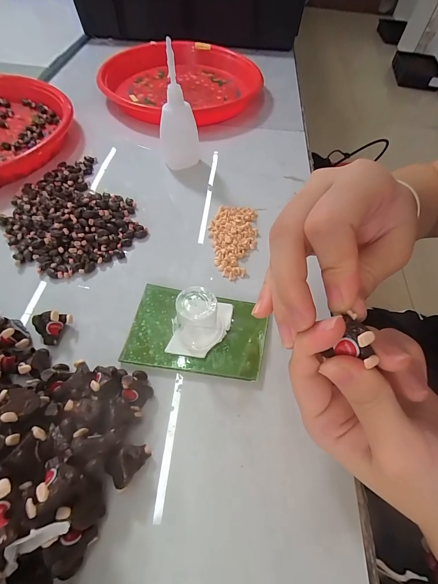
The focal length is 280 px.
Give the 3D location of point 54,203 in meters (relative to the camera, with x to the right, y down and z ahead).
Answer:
(-0.159, -0.086, 0.280)

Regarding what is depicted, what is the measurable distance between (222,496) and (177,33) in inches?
32.13

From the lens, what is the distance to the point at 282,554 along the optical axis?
0.516ft

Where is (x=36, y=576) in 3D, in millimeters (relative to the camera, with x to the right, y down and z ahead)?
(-88, 137, 138)

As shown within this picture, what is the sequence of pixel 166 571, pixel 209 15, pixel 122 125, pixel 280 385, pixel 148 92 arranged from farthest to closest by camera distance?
pixel 209 15 → pixel 148 92 → pixel 122 125 → pixel 280 385 → pixel 166 571

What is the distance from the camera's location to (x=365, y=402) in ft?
0.399

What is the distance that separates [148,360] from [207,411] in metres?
0.055

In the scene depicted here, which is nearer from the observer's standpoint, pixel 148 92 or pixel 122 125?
pixel 122 125

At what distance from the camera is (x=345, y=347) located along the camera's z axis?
124mm

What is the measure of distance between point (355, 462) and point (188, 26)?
2.603 ft

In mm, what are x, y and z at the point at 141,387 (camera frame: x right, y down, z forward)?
(-51, 64, 189)

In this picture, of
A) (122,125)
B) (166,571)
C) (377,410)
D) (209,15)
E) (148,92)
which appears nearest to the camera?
(377,410)

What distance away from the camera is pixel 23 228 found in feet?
0.889

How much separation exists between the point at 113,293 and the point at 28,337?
6.8cm

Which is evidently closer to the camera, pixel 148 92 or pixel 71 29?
pixel 148 92

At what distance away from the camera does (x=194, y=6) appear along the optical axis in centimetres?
53.5

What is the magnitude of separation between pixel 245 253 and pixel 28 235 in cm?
20.2

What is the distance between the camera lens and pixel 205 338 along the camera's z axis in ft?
0.695

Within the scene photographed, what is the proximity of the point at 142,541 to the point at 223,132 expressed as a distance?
0.432 m

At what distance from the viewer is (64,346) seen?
0.215 metres

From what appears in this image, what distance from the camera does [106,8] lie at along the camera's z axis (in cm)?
54.3

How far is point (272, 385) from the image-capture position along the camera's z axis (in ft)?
0.661
